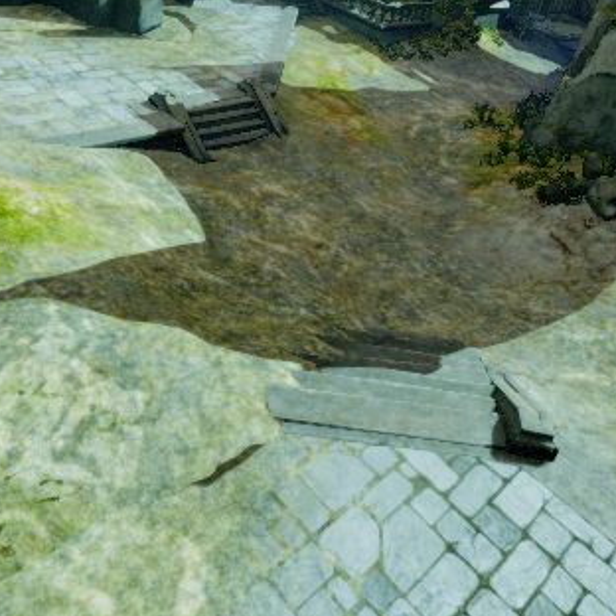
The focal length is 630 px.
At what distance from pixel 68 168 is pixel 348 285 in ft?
21.1

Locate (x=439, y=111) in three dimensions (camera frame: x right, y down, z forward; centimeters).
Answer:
(515, -773, 2348)

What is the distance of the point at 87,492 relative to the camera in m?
8.16

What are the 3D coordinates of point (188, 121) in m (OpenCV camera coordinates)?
(-3.22, -5.11, 16.66)

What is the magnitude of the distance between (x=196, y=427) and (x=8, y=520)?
2306 millimetres

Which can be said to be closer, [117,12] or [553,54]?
[117,12]

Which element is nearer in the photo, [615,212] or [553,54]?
[615,212]

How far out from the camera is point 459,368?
452 inches

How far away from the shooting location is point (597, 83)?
1950 cm

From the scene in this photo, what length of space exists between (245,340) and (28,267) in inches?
138

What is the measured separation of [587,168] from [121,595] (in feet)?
51.4

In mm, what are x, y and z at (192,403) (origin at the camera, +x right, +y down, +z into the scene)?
(-1550, 1206, 9167)

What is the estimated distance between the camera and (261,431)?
9.26m

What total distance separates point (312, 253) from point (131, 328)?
224 inches

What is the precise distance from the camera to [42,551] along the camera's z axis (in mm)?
7711

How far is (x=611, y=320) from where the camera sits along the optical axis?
44.2ft

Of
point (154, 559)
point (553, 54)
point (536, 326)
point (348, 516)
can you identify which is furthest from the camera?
point (553, 54)

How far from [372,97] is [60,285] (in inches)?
655

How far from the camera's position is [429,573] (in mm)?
8154

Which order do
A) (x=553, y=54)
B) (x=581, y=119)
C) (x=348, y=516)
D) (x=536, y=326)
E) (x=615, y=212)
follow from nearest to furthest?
(x=348, y=516), (x=536, y=326), (x=615, y=212), (x=581, y=119), (x=553, y=54)

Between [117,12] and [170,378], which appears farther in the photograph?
[117,12]

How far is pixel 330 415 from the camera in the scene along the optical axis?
963cm

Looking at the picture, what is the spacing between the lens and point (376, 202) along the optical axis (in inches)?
659
